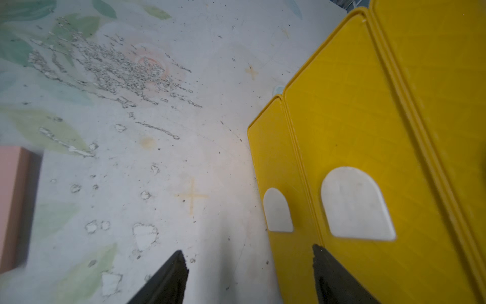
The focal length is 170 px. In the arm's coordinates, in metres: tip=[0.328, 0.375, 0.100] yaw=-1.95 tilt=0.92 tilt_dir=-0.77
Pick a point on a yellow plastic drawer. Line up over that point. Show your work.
Yellow plastic drawer: at (350, 124)
Spot straight below the gripper: (207, 242)
Gap right in the picture ≈ 0.045 m
Gap up in the picture ≈ 0.066 m
Picture right, in the arm's axes = (cos(yaw), sin(yaw)) = (cos(-1.95), sin(-1.95)) = (-0.370, -0.929)
Picture up, in the arm's axes = (-sin(yaw), cos(yaw)) = (0.929, -0.370)
Move = gap right × picture right + gap up × picture up = 0.045 × (-0.370, -0.929) + 0.066 × (0.929, -0.370) = (0.045, -0.066) m
New position = tip + move = (0.328, 0.375) + (0.045, -0.066) = (0.373, 0.309) m
Length of the move = √(0.045² + (-0.066)²) = 0.080 m
Already lined up (within 0.02 m)? 0.080 ≥ 0.02, so no
